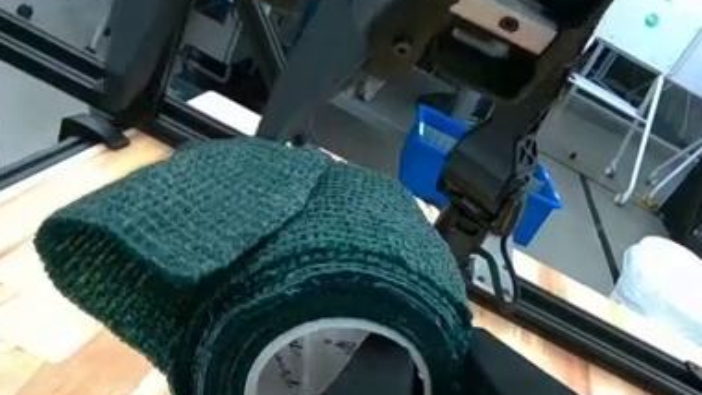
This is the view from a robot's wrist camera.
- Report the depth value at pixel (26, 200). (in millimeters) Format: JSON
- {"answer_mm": 477}
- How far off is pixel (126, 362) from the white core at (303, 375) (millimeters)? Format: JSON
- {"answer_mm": 331}
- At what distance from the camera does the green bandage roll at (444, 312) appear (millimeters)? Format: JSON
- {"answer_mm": 87}
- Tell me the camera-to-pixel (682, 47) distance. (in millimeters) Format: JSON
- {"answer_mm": 4118}
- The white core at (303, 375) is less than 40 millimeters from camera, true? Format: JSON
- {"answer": false}
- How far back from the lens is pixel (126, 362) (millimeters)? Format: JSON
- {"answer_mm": 381}
